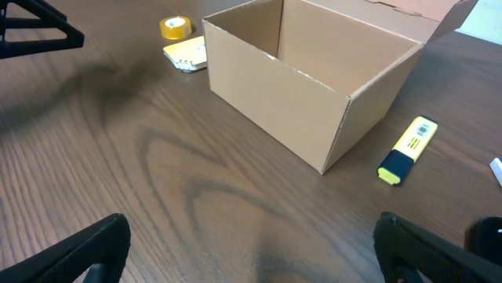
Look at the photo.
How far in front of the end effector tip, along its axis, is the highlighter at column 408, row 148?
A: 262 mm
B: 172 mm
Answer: B
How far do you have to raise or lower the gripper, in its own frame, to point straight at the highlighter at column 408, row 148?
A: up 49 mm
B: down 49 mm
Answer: B
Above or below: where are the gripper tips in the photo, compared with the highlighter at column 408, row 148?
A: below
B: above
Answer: A
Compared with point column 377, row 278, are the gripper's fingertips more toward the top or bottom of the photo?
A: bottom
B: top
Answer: B
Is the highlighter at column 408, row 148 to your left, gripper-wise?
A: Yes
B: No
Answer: B
